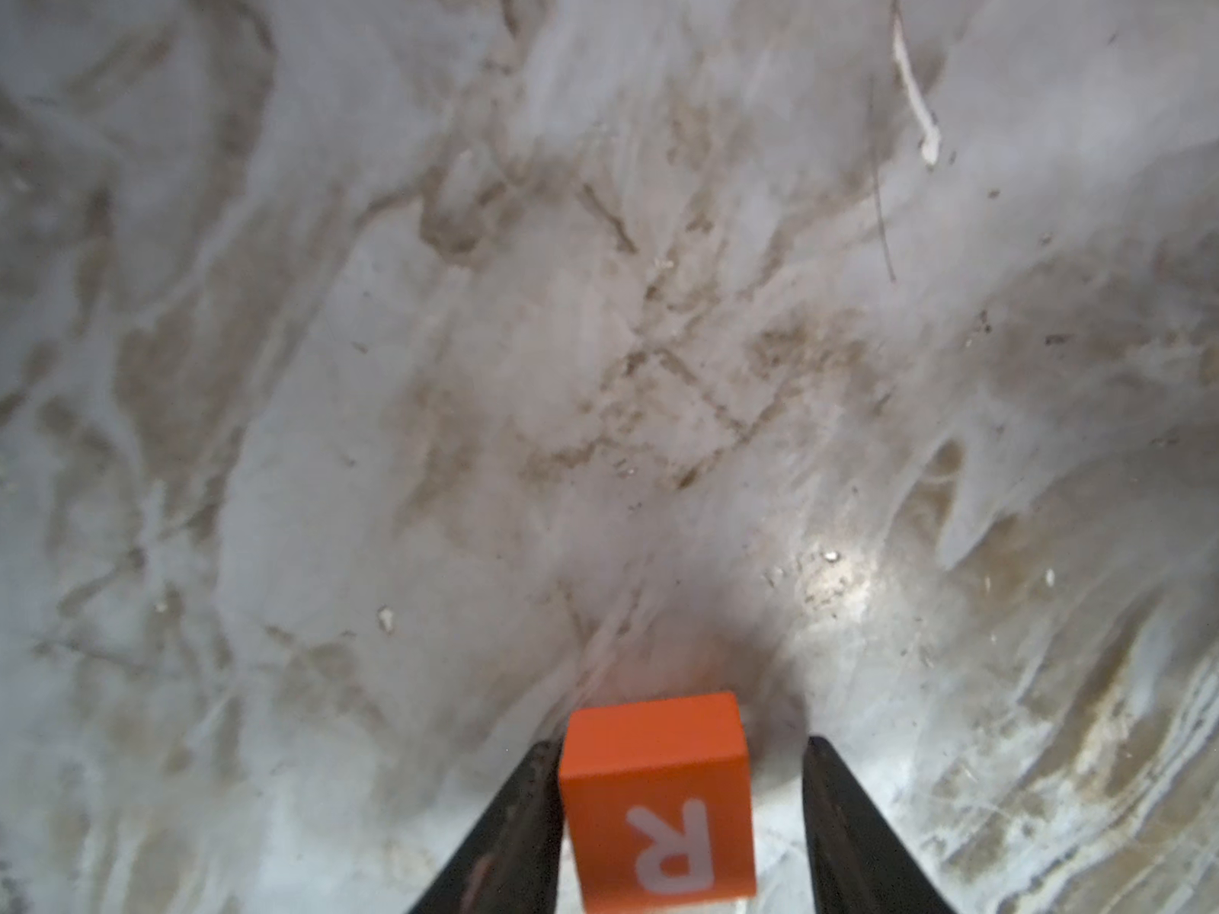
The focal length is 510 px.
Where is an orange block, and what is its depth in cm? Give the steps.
Location: (654, 759)
Edge pixels: (566, 815), (749, 793)
Span in pixels = √((749 − 566)² + (815 − 793)²) = 184 px
True span ≈ 2.9 cm
Depth = focal length × true span / span in pixels = 510 × 2.9 / 184 = 8.0 cm
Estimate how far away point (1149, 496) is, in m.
0.088
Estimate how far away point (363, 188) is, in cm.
7.1
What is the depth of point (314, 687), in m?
0.089
